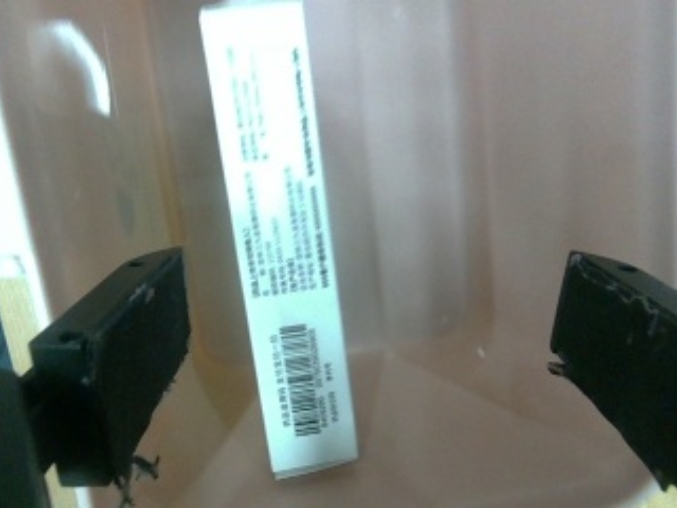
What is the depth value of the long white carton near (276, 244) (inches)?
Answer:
Approximately 5.3 in.
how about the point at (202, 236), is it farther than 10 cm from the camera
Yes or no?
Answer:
Yes.
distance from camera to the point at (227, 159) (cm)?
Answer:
Approximately 12.9 cm.
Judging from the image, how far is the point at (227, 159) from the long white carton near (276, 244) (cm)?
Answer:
Approximately 2.8 cm.
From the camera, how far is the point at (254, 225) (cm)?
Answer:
Approximately 13.3 cm.
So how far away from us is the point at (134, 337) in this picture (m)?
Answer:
Approximately 0.075 m.
